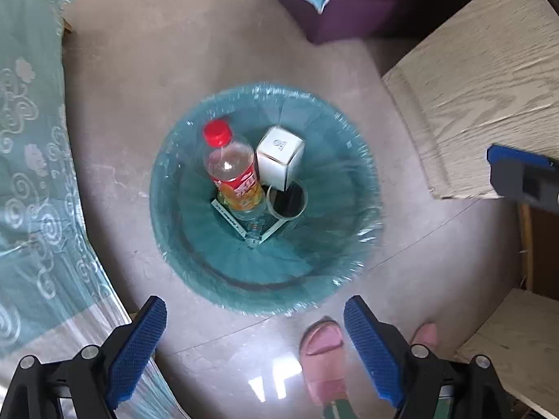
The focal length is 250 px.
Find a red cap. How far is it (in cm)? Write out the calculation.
Position in the image: (217, 132)
Endpoints: (204, 139), (230, 127)
Span in pixels = sqrt((230 - 204)**2 + (139 - 127)**2) = 29 px
Real span ~ 3.1 cm
Depth = focal length * real span / span in pixels = 250 * 3.1 / 29 = 26.7 cm
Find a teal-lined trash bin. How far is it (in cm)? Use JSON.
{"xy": [189, 243], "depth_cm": 28.5}
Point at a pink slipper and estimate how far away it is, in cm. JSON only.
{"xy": [322, 360], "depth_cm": 50.8}
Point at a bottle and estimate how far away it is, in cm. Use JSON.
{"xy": [235, 174], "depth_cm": 29.8}
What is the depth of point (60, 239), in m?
0.29
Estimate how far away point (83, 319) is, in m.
0.27
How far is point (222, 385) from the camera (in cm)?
53.4
